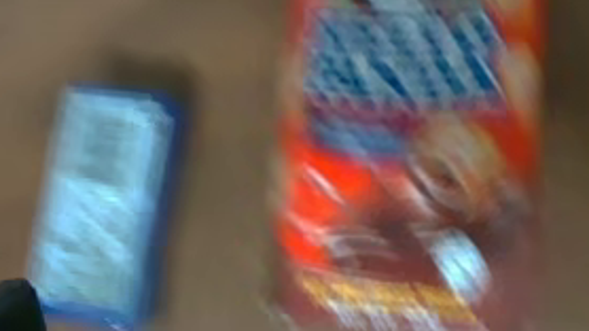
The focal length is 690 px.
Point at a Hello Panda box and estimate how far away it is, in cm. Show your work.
Location: (405, 170)
Edges: (280, 91), (538, 97)
Apparent size = √((538 − 280)² + (97 − 91)²) = 258 px
Physical size ≈ 7.6 cm
Distance = focal length × physical size / apparent size = 690 × 7.6 / 258 = 20.3 cm
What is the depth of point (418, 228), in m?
0.187
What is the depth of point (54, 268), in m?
0.223
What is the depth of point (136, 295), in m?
0.222
